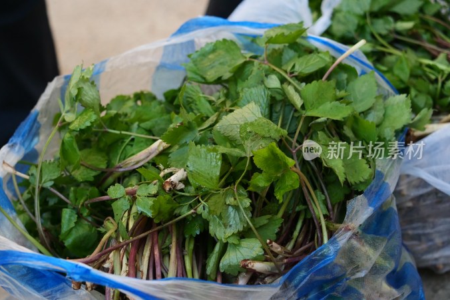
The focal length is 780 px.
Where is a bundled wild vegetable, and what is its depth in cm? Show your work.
Pixel: (208, 163)
Endpoints: (8, 217), (411, 110)
Span in pixels = sqrt((411 - 8)^2 + (217 - 110)^2) = 417 px
Real span ≈ 37.6 cm
Depth = focal length * real span / span in pixels = 780 * 37.6 / 417 = 70.3 cm
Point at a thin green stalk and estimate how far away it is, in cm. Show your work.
Pixel: (38, 185)
Endpoints: (39, 238), (62, 114)
Span in pixels = sqrt((62 - 39)^2 + (238 - 114)^2) = 126 px
Real span ≈ 11.5 cm
Depth = focal length * real span / span in pixels = 780 * 11.5 / 126 = 71.2 cm
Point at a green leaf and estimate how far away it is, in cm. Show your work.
Pixel: (216, 60)
Endpoints: (186, 69), (240, 52)
Span in pixels = sqrt((240 - 186)^2 + (69 - 52)^2) = 57 px
Real span ≈ 5.6 cm
Depth = focal length * real span / span in pixels = 780 * 5.6 / 57 = 76.6 cm
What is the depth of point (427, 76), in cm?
86.4
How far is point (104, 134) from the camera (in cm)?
75.1
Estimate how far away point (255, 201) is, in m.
0.694
